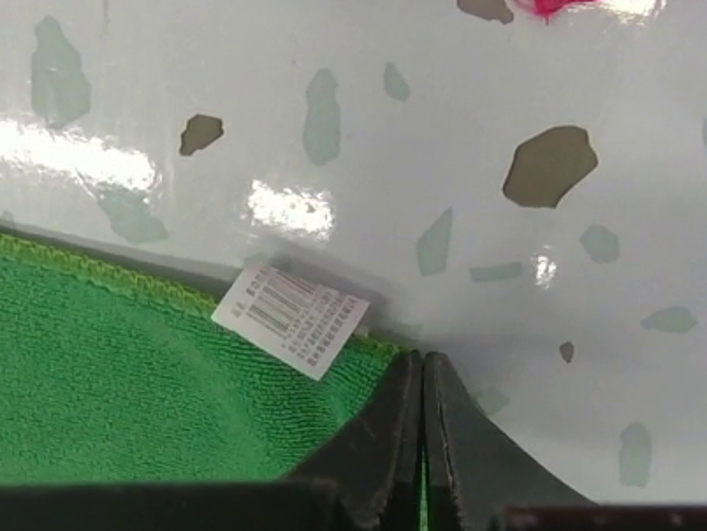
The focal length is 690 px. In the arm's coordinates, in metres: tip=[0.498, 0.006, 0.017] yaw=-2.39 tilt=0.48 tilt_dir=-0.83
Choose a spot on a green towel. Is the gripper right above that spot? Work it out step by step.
Green towel: pixel (18, 363)
Where the gripper would land: (422, 362)
Offset right in the image: about -0.090 m
Offset up in the image: about 0.000 m
Image right, in the arm's axes = (cos(yaw), sin(yaw)) = (cos(-2.39), sin(-2.39)) = (-0.731, -0.683)
Image up, in the arm's axes = (-sin(yaw), cos(yaw)) = (0.683, -0.731)
Move = offset right * image right + offset up * image up = -0.090 * (-0.731, -0.683) + 0.000 * (0.683, -0.731) = (0.066, 0.061) m
Goal = tip + move = (0.498, 0.006) + (0.066, 0.061) = (0.564, 0.067) m
Distance to move = sqrt(0.066^2 + 0.061^2) = 0.090 m
Lined up (within 0.02 m)? 0.090 >= 0.02, so no
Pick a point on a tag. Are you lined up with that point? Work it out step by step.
Tag: pixel (299, 320)
Where the gripper would land: (422, 362)
Offset right in the image: about -0.024 m
Offset up in the image: about 0.015 m
Image right, in the arm's axes = (cos(yaw), sin(yaw)) = (cos(-2.39), sin(-2.39)) = (-0.731, -0.683)
Image up, in the arm's axes = (-sin(yaw), cos(yaw)) = (0.683, -0.731)
Move = offset right * image right + offset up * image up = -0.024 * (-0.731, -0.683) + 0.015 * (0.683, -0.731) = (0.028, 0.005) m
Goal = tip + move = (0.498, 0.006) + (0.028, 0.005) = (0.526, 0.011) m
Distance to move = sqrt(0.028^2 + 0.005^2) = 0.028 m
Lined up (within 0.02 m)? 0.028 >= 0.02, so no
